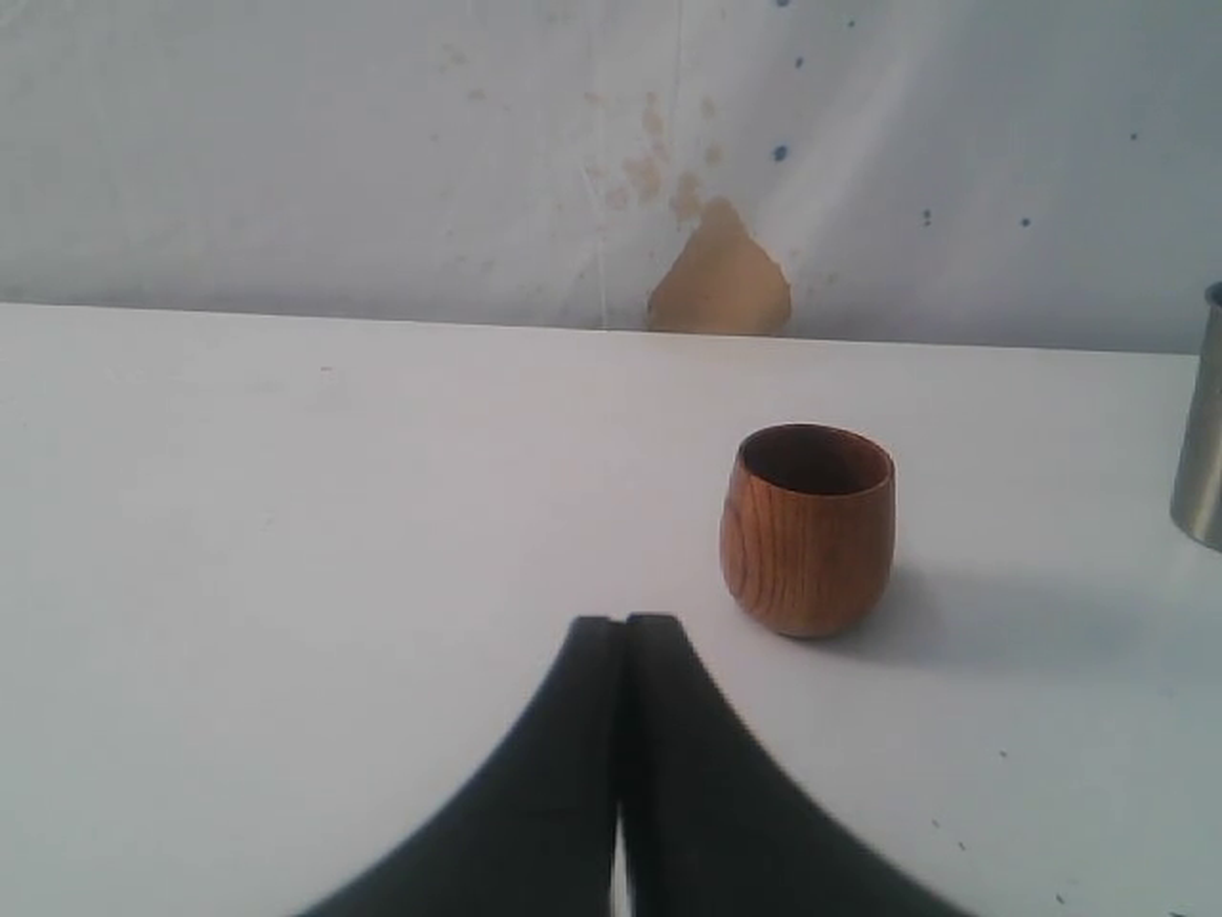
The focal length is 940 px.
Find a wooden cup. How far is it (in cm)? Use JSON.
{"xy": [808, 528], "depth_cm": 38.1}
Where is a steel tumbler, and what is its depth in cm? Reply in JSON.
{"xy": [1201, 449], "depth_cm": 47.8}
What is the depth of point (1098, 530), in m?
0.50
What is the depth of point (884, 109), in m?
0.68
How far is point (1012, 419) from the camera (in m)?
0.62
